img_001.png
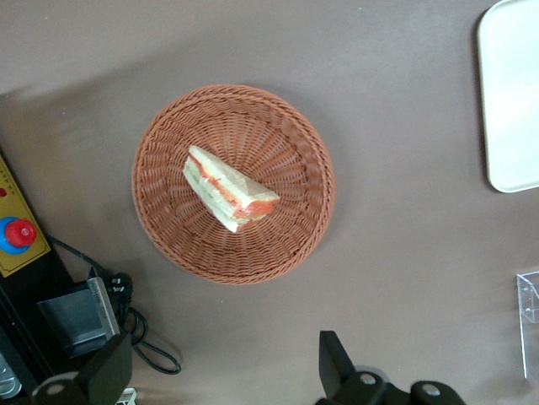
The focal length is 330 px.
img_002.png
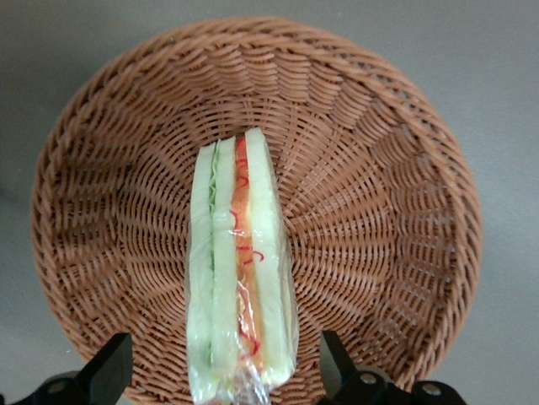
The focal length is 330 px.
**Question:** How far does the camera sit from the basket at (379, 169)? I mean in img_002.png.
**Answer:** 23.4 centimetres

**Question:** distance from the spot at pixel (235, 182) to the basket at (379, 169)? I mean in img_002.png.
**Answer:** 10.8 centimetres

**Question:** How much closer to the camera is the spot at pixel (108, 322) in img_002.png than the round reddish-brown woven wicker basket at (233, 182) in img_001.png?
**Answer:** 16.8 centimetres

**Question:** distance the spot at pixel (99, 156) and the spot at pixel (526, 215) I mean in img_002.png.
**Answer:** 31.3 centimetres

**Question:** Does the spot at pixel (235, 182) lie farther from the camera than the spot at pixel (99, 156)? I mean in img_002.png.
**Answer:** no

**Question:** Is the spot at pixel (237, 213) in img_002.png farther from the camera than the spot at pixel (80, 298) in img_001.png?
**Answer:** no

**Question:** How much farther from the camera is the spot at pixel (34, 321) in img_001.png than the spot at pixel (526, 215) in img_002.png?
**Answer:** 25.4 centimetres

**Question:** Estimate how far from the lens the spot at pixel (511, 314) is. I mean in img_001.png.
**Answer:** 56.3 centimetres

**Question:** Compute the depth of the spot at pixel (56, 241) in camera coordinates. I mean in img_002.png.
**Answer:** 22.6 centimetres

